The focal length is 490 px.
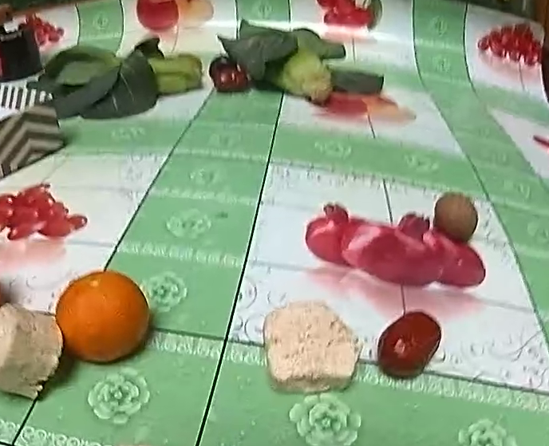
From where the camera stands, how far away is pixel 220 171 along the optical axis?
28.1 cm

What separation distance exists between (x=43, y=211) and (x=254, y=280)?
4.87 inches

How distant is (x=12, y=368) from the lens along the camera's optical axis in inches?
5.16

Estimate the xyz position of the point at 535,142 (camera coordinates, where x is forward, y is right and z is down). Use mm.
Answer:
(393, 232, -86)

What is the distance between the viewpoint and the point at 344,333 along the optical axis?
0.513 ft

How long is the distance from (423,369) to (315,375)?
0.154ft

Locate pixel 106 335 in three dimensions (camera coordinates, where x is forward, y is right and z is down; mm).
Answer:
(151, -55, 36)

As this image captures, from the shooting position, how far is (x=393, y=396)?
0.522 ft

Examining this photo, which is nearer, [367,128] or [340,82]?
[367,128]

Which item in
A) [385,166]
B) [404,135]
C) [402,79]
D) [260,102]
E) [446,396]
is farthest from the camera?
[402,79]

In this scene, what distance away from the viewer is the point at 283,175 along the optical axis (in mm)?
282

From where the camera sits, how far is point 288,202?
0.257 meters

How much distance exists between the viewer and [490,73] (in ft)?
1.656

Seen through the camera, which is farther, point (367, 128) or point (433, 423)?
point (367, 128)

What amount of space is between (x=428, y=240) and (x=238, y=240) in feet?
0.313

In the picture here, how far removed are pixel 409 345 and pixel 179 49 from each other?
0.461m

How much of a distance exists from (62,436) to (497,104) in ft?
1.601

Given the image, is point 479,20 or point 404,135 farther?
point 479,20

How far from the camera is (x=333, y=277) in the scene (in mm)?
210

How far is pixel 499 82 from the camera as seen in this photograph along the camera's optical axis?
1.643 feet

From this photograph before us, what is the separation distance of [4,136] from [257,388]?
0.721 feet

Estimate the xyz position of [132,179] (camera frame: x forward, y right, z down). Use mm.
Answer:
(271, -78, -26)

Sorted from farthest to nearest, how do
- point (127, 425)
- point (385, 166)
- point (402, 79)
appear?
1. point (402, 79)
2. point (385, 166)
3. point (127, 425)
